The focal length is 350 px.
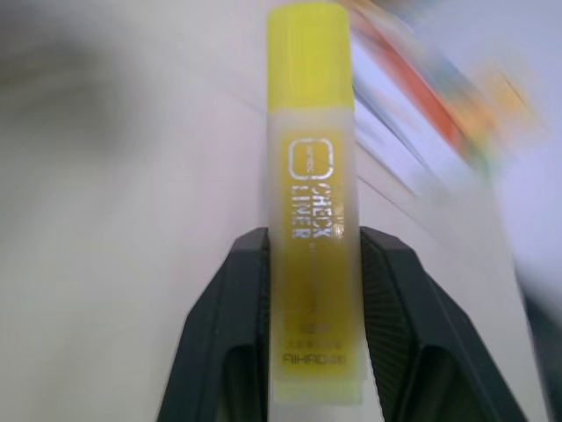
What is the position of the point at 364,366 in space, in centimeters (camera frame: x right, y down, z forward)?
(2.1, 3.8, 8.4)

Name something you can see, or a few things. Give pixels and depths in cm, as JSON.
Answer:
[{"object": "yellow highlighter", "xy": [312, 203], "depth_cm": 8.9}]

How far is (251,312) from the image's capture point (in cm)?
6.3

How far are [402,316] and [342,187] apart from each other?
0.04 metres

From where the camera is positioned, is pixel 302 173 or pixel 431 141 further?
pixel 431 141

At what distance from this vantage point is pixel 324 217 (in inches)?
3.46

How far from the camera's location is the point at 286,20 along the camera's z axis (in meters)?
0.10

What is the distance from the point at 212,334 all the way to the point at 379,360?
0.04 metres

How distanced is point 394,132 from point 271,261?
0.29 m

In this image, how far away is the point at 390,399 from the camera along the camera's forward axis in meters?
0.07

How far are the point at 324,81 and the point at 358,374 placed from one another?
0.08 meters

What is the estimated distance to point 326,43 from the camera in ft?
0.31

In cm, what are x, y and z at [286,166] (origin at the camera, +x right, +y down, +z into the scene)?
(0.3, -1.2, 9.1)

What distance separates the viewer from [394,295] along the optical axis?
0.07 m

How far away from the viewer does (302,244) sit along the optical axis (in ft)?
0.29

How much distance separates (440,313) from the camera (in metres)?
0.06

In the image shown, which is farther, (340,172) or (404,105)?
(404,105)

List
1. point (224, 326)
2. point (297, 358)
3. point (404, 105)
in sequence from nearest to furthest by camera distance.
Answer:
point (224, 326), point (297, 358), point (404, 105)
